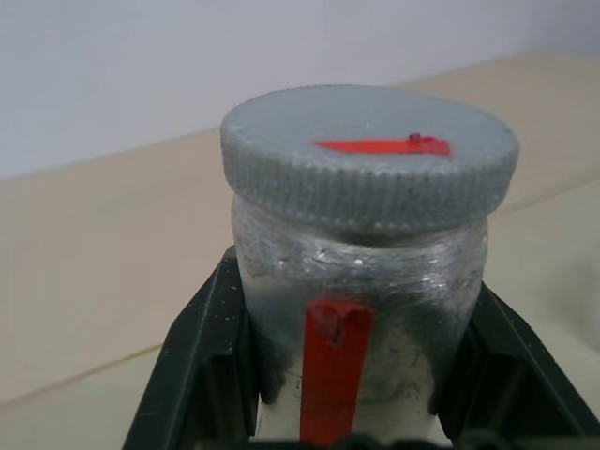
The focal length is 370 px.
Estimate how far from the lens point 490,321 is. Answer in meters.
It's 0.064 metres away.
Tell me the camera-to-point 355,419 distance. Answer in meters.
Approximately 0.063 metres.
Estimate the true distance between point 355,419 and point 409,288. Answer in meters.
~0.027 metres
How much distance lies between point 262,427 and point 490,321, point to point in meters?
Approximately 0.048 metres.
